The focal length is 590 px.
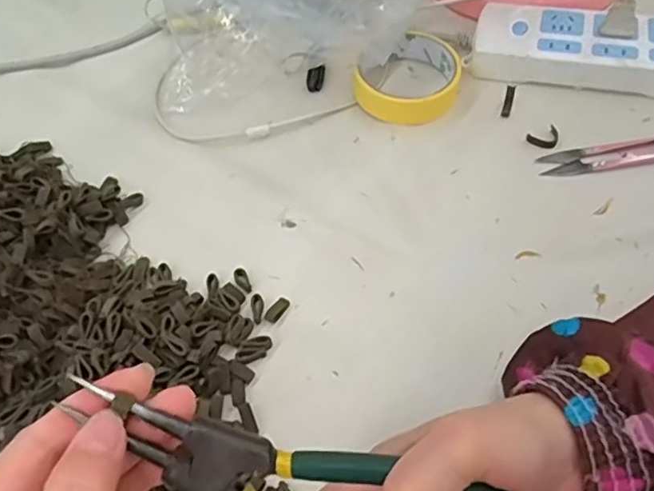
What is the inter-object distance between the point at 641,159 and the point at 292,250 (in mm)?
261

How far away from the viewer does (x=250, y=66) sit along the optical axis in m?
0.511

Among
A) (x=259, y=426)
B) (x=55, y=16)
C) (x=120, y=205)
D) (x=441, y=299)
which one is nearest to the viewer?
(x=259, y=426)

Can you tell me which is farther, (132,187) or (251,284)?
(132,187)

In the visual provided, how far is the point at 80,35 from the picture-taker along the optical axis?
57.3 cm

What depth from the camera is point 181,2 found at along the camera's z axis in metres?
0.447

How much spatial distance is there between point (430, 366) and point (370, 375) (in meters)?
0.036

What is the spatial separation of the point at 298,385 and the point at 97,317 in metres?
0.128

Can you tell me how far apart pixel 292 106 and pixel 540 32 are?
0.213 m

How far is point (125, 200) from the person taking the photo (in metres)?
0.437

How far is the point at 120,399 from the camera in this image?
8.38 inches

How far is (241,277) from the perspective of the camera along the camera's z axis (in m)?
0.394

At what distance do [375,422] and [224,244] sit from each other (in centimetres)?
15.9

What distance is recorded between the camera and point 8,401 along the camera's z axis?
351 millimetres

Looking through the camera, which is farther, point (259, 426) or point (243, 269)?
point (243, 269)

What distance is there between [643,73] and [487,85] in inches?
4.67

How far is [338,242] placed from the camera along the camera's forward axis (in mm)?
405

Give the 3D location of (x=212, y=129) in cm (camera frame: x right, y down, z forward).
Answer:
(-9.2, -9.4, 48.1)

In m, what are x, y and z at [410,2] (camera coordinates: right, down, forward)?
(0.069, -0.202, 0.485)

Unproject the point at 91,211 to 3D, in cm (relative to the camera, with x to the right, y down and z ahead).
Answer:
(-16.3, -2.4, 41.7)

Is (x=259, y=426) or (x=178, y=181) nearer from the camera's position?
(x=259, y=426)

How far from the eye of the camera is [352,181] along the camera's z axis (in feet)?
1.438

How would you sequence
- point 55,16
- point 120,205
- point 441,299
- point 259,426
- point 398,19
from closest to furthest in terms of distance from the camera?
point 259,426, point 441,299, point 120,205, point 398,19, point 55,16
